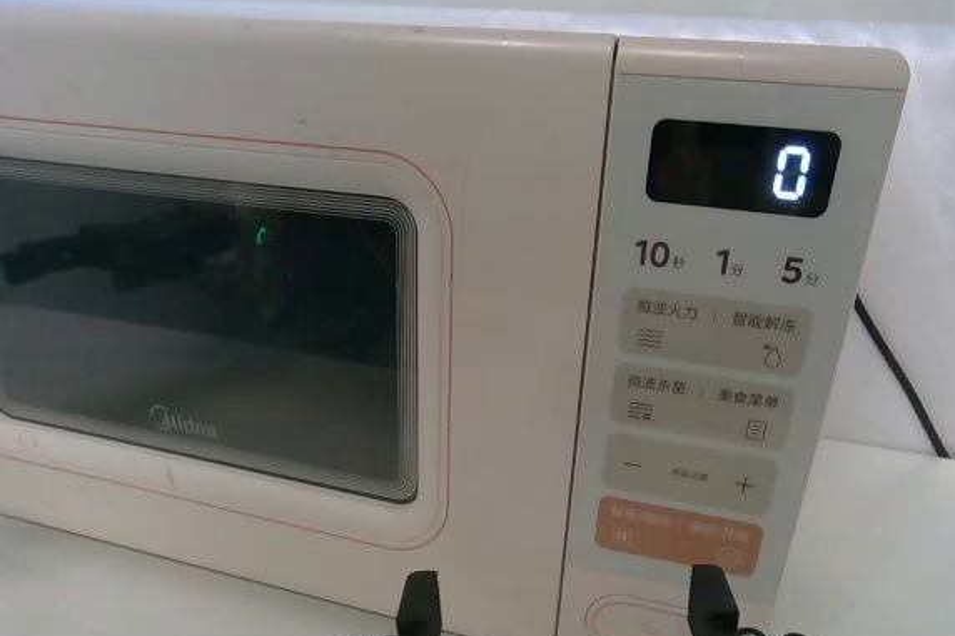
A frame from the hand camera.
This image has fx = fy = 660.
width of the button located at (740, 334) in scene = 2 cm.
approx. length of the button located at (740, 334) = 6 cm.
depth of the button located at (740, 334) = 21 cm.
